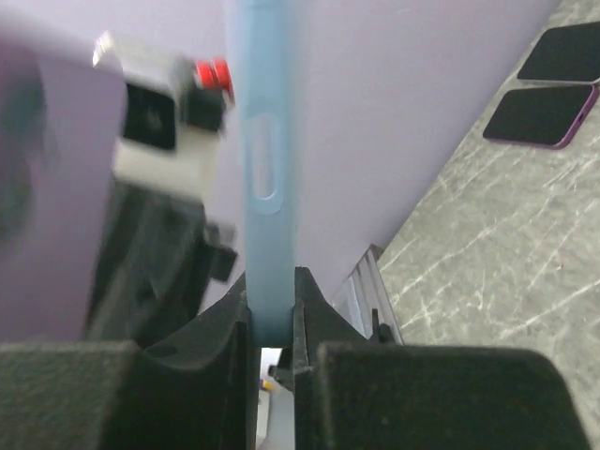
Q: depth from camera for the spot at pixel (503, 254)
A: 43.3 cm from the camera.
Q: Looking at this photo, what's the depth of the spot at pixel (513, 281)?
A: Depth: 40.4 cm.
Q: Guess how far the spot at pixel (547, 238) is from the lens.
A: The camera is 38.8 cm from the spot at pixel (547, 238).
Q: How much distance separates the camera from the spot at pixel (292, 401)?
A: About 78.0 cm from the camera.
Q: Tell me the distance between the camera and the spot at pixel (490, 381).
A: About 3.2 cm.
Q: Need to know the nearer one: the spot at pixel (482, 118) or the spot at pixel (123, 303).
A: The spot at pixel (123, 303) is nearer the lens.
Q: Kindly provide the distance between the spot at pixel (503, 254) and the spot at pixel (513, 281).
A: About 3.9 cm apart.
